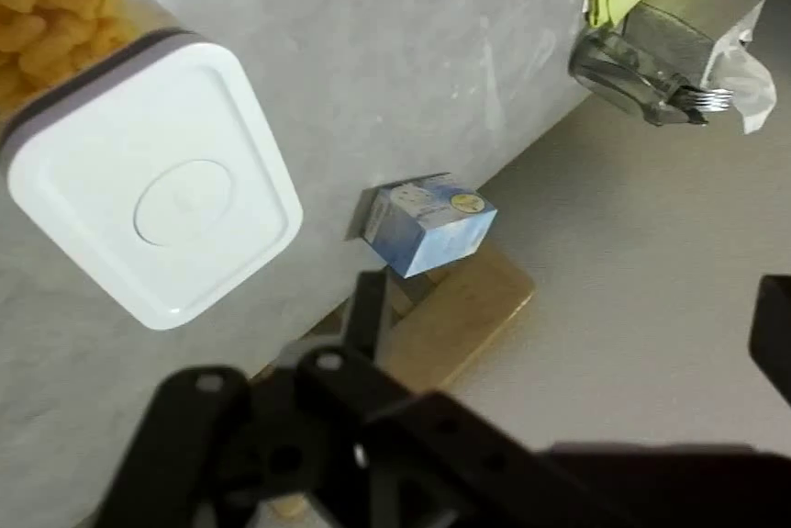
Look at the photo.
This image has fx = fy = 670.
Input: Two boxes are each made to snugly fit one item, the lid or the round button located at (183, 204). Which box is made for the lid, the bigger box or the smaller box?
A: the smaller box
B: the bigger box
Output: B
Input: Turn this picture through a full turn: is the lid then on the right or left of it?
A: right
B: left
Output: B
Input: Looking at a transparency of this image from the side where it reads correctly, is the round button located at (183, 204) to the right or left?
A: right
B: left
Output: B
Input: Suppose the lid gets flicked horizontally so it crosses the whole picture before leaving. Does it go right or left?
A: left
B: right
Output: B
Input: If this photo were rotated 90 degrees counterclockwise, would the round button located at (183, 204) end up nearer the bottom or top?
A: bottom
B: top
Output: A
